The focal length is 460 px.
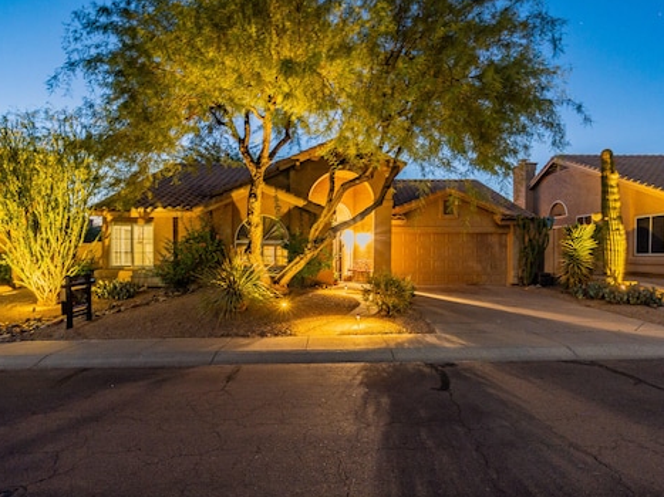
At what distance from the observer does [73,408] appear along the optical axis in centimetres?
574

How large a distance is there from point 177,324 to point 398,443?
22.7 feet

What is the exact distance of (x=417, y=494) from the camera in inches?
141

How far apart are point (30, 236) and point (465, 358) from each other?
10933 millimetres

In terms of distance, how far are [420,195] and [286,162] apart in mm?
6126

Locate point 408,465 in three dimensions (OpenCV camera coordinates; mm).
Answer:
(672, 1884, 4071)

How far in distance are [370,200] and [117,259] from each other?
31.3 ft

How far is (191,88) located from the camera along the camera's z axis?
355 inches

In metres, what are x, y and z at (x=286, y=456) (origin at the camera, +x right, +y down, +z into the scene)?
(-0.41, 1.90, 4.31)

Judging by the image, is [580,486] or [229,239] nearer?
[580,486]

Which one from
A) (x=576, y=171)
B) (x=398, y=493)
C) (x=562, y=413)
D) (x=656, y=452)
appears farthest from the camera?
(x=576, y=171)

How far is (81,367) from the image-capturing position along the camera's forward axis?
770cm

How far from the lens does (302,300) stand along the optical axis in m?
12.2

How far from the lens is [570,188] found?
925 inches

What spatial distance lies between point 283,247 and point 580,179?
15994 mm

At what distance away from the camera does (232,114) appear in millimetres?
10026

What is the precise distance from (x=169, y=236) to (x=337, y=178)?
21.1 ft

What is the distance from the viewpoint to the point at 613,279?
14208 mm

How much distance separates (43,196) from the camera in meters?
12.0

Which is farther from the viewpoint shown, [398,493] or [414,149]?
[414,149]

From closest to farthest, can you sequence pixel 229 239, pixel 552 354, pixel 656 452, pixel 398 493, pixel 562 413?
pixel 398 493 → pixel 656 452 → pixel 562 413 → pixel 552 354 → pixel 229 239

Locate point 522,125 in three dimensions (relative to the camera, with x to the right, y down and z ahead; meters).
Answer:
(3.91, -2.53, 9.35)

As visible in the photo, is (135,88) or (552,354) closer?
(552,354)
